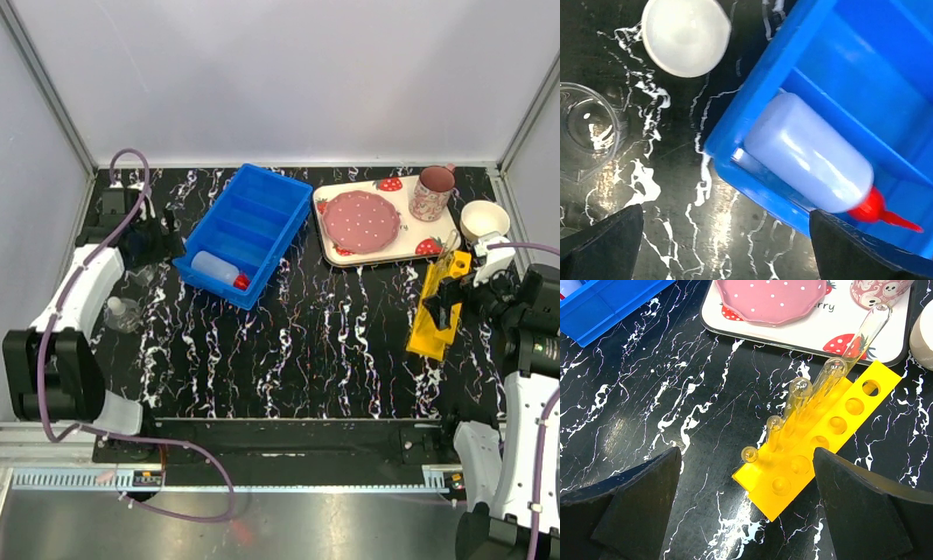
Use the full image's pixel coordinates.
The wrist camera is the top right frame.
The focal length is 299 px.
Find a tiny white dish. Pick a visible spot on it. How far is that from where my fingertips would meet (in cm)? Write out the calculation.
Where the fingertips would meet: at (727, 214), depth: about 14.9 cm
Tiny white dish: at (686, 31), depth: about 23.2 cm
Ahead = object depth - fingertip depth = 23.2 - 14.9 = 8.3 cm
Right of the fingertips: about -3.3 cm
Down from the fingertips: about -13.2 cm
Total distance = sqrt(ahead^2 + right^2 + down^2) = sqrt(8.3^2 + (-3.3)^2 + (-13.2)^2) = 15.9 cm
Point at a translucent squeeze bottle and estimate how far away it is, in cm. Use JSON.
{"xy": [814, 161], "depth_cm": 23.0}
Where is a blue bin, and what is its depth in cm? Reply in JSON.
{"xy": [883, 81], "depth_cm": 28.7}
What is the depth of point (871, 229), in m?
0.29
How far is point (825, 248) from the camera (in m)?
0.13
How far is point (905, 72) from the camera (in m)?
0.28
